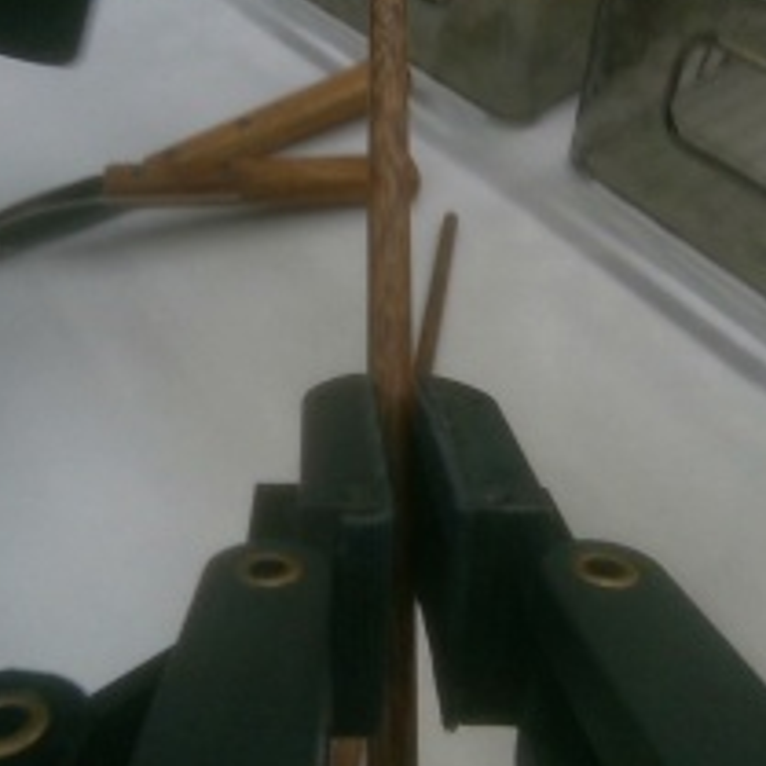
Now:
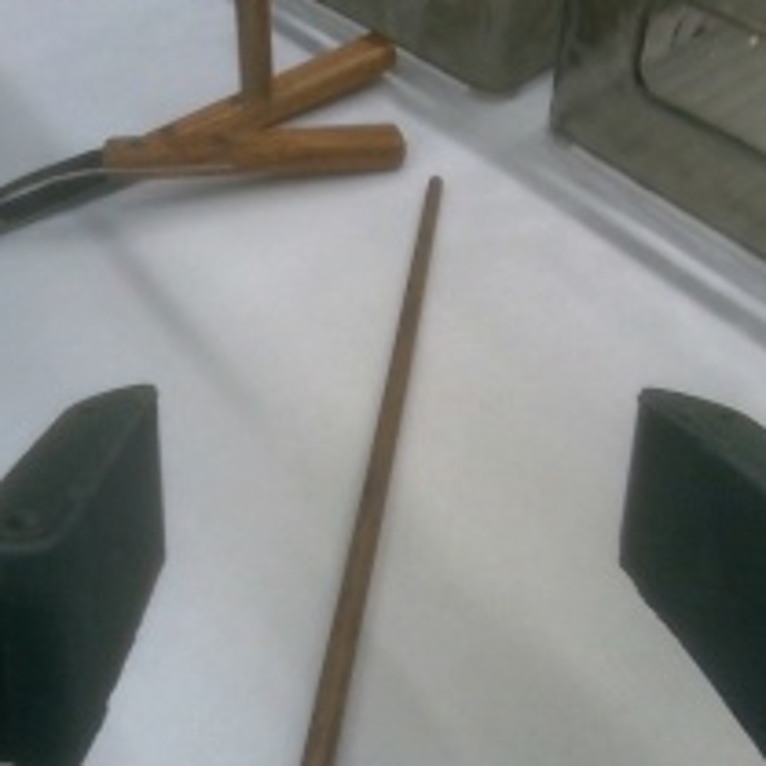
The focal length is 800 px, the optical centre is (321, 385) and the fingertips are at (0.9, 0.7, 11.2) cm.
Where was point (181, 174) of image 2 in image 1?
[182, 203]
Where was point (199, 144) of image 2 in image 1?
[203, 171]
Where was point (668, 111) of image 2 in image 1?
[698, 157]
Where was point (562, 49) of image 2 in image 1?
[588, 81]
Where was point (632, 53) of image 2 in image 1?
[663, 95]
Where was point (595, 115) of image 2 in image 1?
[618, 150]
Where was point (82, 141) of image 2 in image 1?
[79, 165]
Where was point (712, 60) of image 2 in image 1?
[739, 93]
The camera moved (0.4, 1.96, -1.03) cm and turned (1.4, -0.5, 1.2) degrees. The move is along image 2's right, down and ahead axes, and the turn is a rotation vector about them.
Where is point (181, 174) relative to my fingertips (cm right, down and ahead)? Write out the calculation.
Same point in image 1: (182, 203)
Lens distortion: small
With the camera's turn undone = (182, 203) rotated by (-1.4, 0.5, -1.2) degrees = (186, 227)
Shift in y = 227 - 174 = 53 px
Pixels from centre = 227 - 385 = -158 px
Depth = (focal length × move down - pixels from centre × move ahead) / shift = (800 × 1.96 - (-158) × (-1.03)) / 53 = (1568 - 162.74) / 53 = 1405.26 / 53 = 26.5 cm
Right of the camera = (x - centre x) × depth / focal length = (181 - 321) × 26.5 / 800 = -4.6 cm
Down from the camera = (y - centre y) × depth / focal length = (174 - 385) × 26.5 / 800 = -7.0 cm
From the fingertips = (right, down, depth) - fingertips = (-4.6, -7.0, 26.5) - (0.9, 0.7, 11.2) = (-5.5, -7.7, 15.3) cm
Would closing now pinch that exact spot? no
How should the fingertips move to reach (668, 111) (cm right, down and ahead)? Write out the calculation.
Same point in image 1: (698, 157)
Lens distortion: small
With the camera's turn undone = (698, 157) rotated by (-1.4, 0.5, -1.2) degrees = (699, 169)
Shift in y = 169 - 111 = 58 px
Pixels from centre = 169 - 385 = -216 px
Depth = (focal length × move down - pixels from centre × move ahead) / shift = (800 × 1.96 - (-216) × (-1.03)) / 58 = (1568 - 222.48) / 58 = 1345.52 / 58 = 23.2 cm
Right of the camera = (x - centre x) × depth / focal length = (668 - 321) × 23.2 / 800 = 10.1 cm
Down from the camera = (y - centre y) × depth / focal length = (111 - 385) × 23.2 / 800 = -7.9 cm
From the fingertips = (right, down, depth) - fingertips = (10.1, -7.9, 23.2) - (0.9, 0.7, 11.2) = (9.2, -8.6, 12.0) cm
Would closing now pinch that exact spot? no
